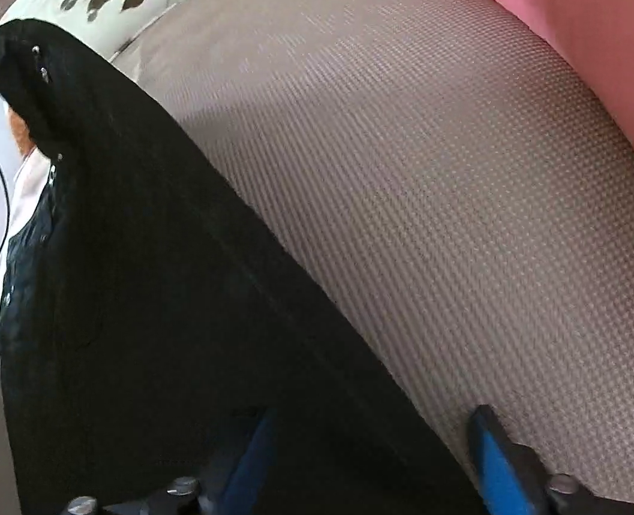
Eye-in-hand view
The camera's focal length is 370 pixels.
pixel [294, 86] depth value: 20.5 cm
depth reading for the tan woven mattress at [433, 180]: 14.4 cm
deeper object, pixel [140, 488] vs pixel [532, 167]: pixel [140, 488]
